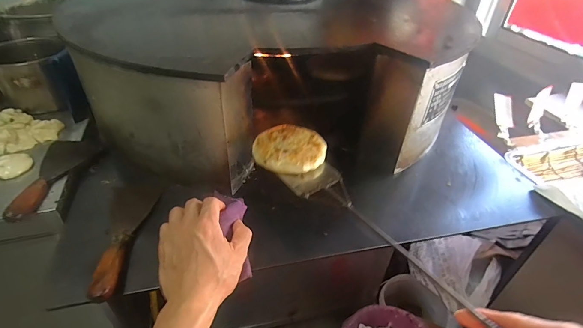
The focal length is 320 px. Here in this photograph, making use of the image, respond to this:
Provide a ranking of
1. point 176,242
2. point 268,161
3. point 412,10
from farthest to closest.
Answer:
1. point 412,10
2. point 268,161
3. point 176,242

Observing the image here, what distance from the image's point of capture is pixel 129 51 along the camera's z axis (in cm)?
41.8

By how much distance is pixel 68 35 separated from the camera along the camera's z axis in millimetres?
456

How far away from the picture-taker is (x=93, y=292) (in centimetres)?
36.0

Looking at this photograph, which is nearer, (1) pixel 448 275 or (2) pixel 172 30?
(2) pixel 172 30

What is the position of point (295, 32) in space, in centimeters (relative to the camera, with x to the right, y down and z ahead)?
(0.7, -22.1, 55.3)

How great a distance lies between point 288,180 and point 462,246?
673mm

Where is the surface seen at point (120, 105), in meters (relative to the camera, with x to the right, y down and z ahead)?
(-0.248, -0.085, 0.472)

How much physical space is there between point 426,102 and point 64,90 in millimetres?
629

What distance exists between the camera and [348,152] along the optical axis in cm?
59.0

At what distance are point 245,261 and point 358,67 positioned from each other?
1.092 ft

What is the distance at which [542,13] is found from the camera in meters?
1.03

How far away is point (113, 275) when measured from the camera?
37.5 centimetres

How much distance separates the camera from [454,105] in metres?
1.28

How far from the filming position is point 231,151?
462mm

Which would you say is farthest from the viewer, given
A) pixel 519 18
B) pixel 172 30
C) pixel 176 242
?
pixel 519 18

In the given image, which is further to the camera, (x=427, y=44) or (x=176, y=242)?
(x=427, y=44)

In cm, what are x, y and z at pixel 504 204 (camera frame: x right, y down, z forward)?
(33.8, 6.5, 51.7)

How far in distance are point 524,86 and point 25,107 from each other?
136.5cm

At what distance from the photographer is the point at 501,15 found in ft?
3.75

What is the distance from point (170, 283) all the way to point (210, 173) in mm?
175

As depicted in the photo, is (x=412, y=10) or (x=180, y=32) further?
(x=412, y=10)

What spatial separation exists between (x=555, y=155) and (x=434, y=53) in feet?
1.08
